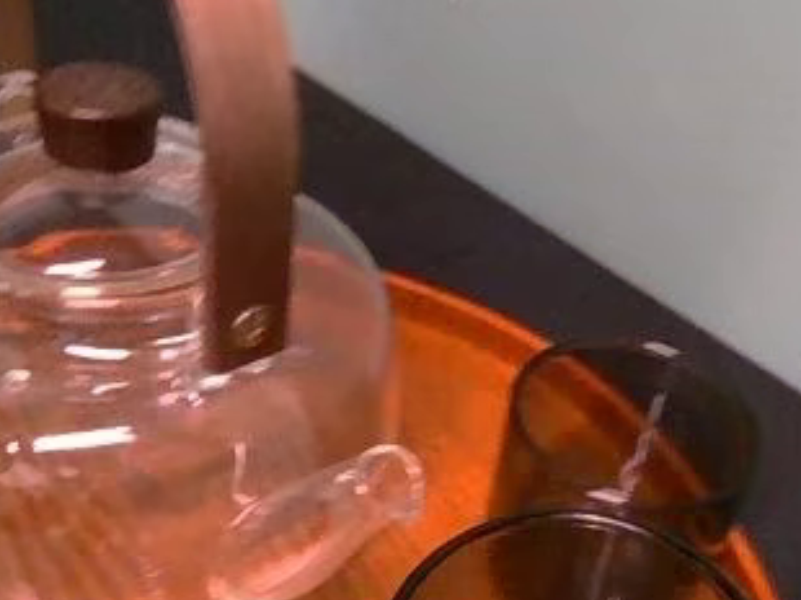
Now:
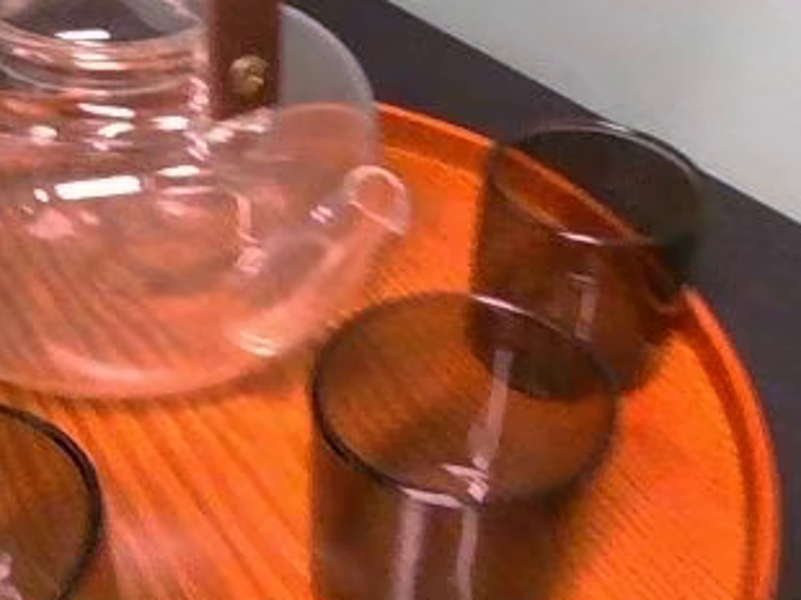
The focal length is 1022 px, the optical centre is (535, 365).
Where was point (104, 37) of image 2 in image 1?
[98, 267]
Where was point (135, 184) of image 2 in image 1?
[120, 435]
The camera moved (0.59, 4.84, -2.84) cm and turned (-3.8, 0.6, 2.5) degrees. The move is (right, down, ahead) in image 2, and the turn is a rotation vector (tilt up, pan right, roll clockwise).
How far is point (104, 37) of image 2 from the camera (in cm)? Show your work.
In image 1: (98, 267)
Lens distortion: small
Without the rotation = (98, 267) rotated by (3.8, -0.6, -2.5) degrees = (76, 217)
Parallax in y = 217 - 37 = 180 px
Pixels from centre = 217 - 365 = -148 px
Depth = (focal length · move down - pixels from centre · move ahead) / parallax = (1022 · 4.84 - (-148) · (-2.84)) / 180 = (4946.48 - 420.32) / 180 = 4526.16 / 180 = 25.1 cm
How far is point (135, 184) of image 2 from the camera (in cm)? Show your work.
In image 1: (120, 435)
Lens distortion: small
Without the rotation = (120, 435) rotated by (3.8, -0.6, -2.5) degrees = (111, 386)
Parallax in y = 386 - 184 = 202 px
Pixels from centre = 386 - 365 = 21 px
Depth = (focal length · move down - pixels from centre · move ahead) / parallax = (1022 · 4.84 - 21 · (-2.84)) / 202 = (4946.48 - (-59.64)) / 202 = 5006.12 / 202 = 24.8 cm
